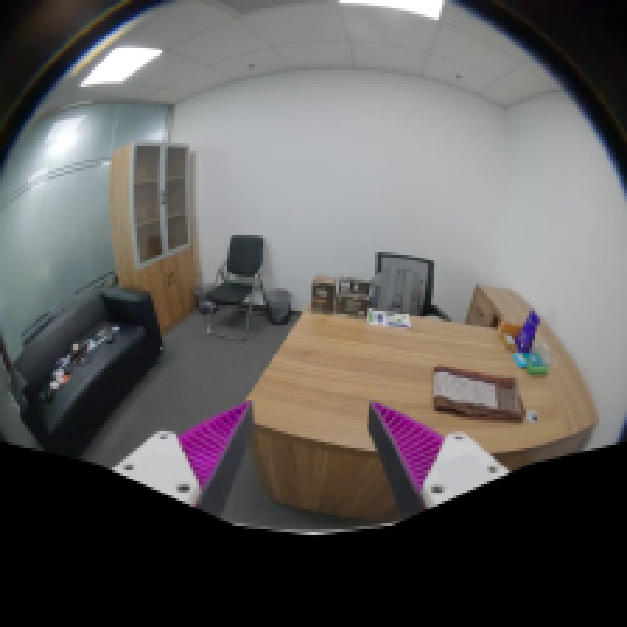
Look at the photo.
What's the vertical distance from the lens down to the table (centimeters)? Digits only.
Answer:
51.7
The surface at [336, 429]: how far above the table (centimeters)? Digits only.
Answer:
0.0
